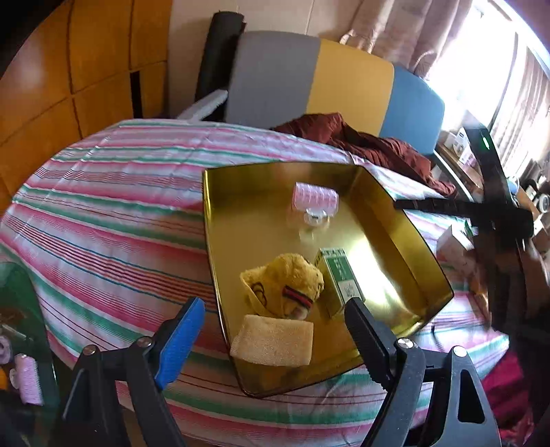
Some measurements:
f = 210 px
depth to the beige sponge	13 cm
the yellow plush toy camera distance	18 cm
